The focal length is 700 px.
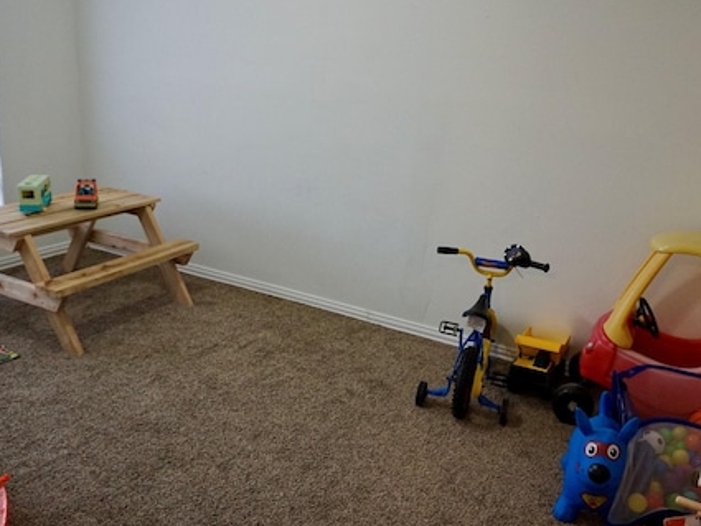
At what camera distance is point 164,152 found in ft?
13.0

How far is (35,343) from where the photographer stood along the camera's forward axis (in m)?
3.04

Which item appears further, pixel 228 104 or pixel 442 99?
pixel 228 104

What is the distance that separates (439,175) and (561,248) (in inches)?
25.0

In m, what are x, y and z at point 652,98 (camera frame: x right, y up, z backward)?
(1.17, 0.64, -2.64)

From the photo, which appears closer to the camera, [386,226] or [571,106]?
[571,106]

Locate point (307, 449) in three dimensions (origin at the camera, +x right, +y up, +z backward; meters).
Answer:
(-0.14, -0.63, -2.36)

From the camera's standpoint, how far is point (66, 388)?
269cm

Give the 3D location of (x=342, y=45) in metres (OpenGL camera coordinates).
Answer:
(-0.04, 1.00, -3.24)

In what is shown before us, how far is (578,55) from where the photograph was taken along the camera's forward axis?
275 cm

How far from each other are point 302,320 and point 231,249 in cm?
70

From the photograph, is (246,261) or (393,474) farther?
(246,261)

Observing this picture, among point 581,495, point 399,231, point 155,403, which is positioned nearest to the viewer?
point 581,495

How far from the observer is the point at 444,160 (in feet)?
10.2

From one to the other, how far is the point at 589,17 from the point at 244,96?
67.6 inches

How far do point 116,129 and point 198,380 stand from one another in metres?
1.93

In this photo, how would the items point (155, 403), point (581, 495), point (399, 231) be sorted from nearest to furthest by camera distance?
point (581, 495) → point (155, 403) → point (399, 231)

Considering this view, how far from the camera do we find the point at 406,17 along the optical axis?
10.1 feet

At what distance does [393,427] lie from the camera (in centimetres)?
251

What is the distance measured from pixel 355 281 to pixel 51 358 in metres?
1.41

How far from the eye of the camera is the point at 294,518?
2.02 meters

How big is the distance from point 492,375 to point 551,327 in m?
0.36

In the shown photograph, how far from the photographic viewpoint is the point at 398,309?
3.40 metres
